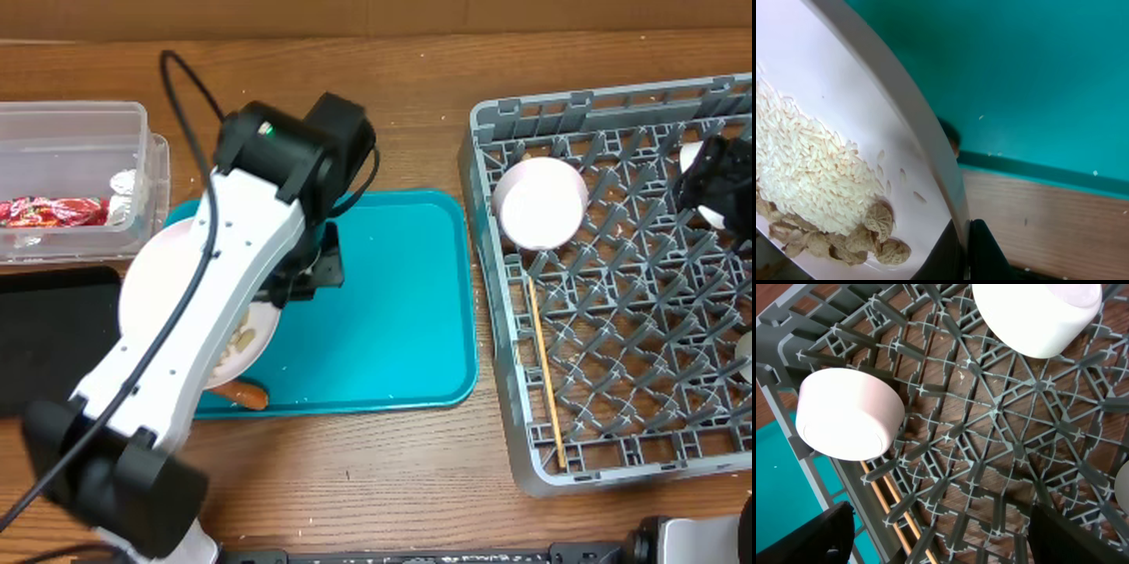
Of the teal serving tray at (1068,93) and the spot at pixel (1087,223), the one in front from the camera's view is the teal serving tray at (1068,93).
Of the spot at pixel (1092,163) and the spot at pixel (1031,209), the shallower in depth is the spot at pixel (1092,163).
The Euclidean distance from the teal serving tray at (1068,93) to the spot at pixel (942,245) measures 23 cm.
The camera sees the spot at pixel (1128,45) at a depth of 21 cm.
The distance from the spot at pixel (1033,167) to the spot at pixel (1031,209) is 7 cm.
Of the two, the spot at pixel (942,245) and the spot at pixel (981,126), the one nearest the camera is the spot at pixel (942,245).
